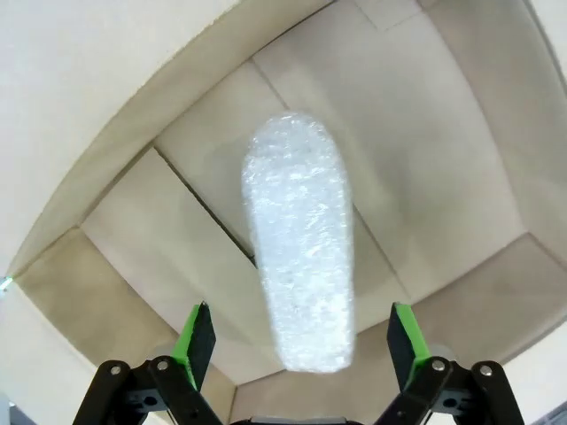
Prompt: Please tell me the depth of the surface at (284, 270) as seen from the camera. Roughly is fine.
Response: ~0.18 m

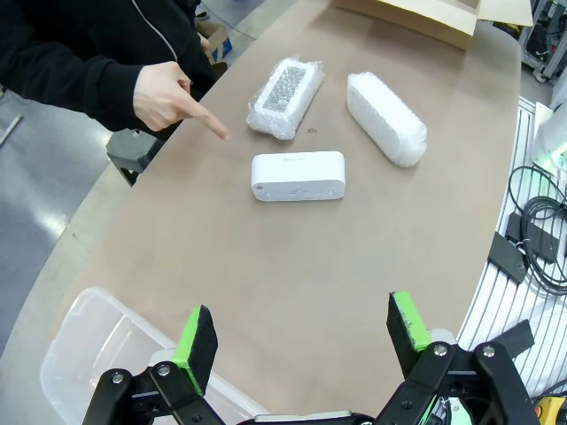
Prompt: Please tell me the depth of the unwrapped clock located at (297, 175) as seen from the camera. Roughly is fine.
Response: ~0.44 m

